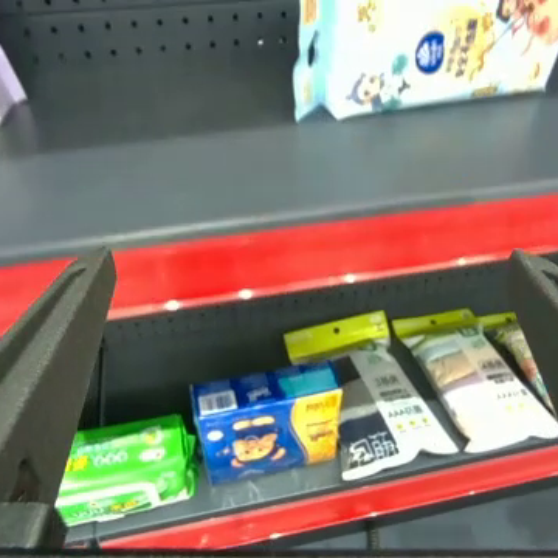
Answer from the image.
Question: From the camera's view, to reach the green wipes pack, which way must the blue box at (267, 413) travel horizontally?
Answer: left

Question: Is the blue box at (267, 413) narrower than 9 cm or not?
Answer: no

